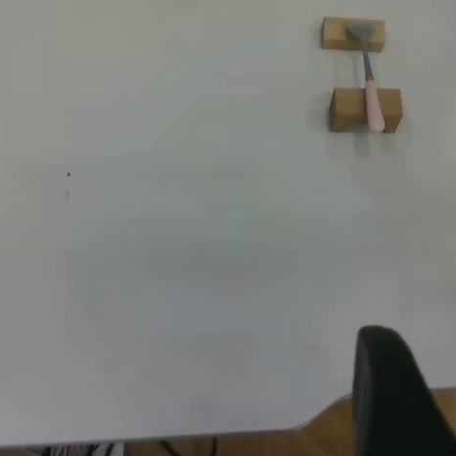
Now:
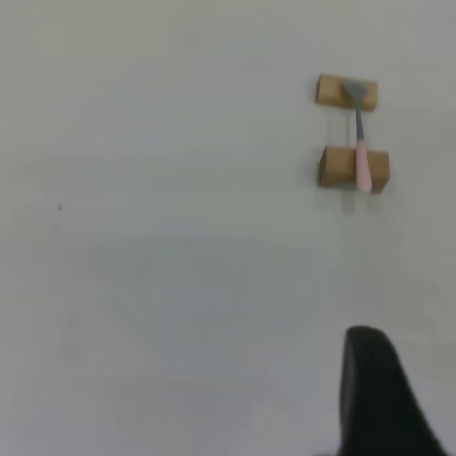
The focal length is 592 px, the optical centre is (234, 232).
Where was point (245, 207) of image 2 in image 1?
[256, 158]
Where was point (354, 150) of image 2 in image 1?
[364, 91]
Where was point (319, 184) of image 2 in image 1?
[330, 129]
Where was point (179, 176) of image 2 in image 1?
[187, 132]
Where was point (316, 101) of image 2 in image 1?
[321, 46]
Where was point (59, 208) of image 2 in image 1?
[69, 173]
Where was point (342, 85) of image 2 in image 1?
[346, 28]
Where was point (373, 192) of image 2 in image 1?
[386, 131]
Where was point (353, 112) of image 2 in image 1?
[360, 53]
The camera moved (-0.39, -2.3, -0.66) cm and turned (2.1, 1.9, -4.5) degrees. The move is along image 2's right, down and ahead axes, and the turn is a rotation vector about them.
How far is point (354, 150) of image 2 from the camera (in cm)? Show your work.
In image 1: (364, 91)
Lens distortion: small
Without the rotation = (364, 91) rotated by (-2.1, -1.9, 4.5) degrees = (352, 124)
Parallax in y = 124 - 150 = -26 px
Pixels from centre = 124 - 232 = -108 px
Depth = (focal length * move down - pixels from centre * move ahead) / parallax = (592 * (-2.3) - (-108) * (-0.66)) / (-26) = (-1361.6 - 71.28) / (-26) = -1432.88 / (-26) = 55.1 cm
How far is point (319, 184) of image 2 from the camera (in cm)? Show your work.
In image 1: (330, 129)
Lens distortion: small
Without the rotation = (330, 129) rotated by (-2.1, -1.9, 4.5) degrees = (316, 159)
Parallax in y = 159 - 184 = -25 px
Pixels from centre = 159 - 232 = -73 px
Depth = (focal length * move down - pixels from centre * move ahead) / parallax = (592 * (-2.3) - (-73) * (-0.66)) / (-25) = (-1361.6 - 48.18) / (-25) = -1409.78 / (-25) = 56.4 cm
